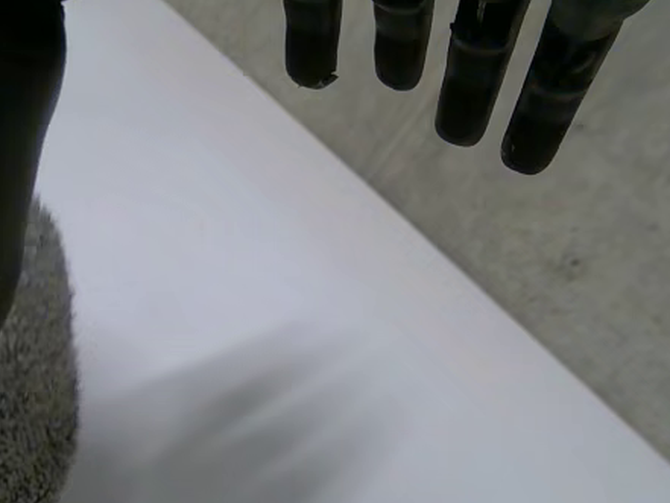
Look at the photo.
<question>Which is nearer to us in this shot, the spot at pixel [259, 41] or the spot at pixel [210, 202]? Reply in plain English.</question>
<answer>For the spot at pixel [259, 41] versus the spot at pixel [210, 202], closer to the camera is the spot at pixel [210, 202].</answer>
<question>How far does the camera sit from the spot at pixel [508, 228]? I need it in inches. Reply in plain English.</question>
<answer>The range from the camera to the spot at pixel [508, 228] is 23.0 in.</answer>
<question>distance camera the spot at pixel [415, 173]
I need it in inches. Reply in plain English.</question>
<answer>Relative to the camera, the spot at pixel [415, 173] sits at a depth of 24.6 in.</answer>
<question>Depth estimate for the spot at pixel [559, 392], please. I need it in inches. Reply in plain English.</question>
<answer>In this image, the depth of the spot at pixel [559, 392] is roughly 21.0 in.</answer>
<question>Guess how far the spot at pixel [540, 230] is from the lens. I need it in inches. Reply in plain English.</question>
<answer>The camera is separated from the spot at pixel [540, 230] by 22.4 in.</answer>
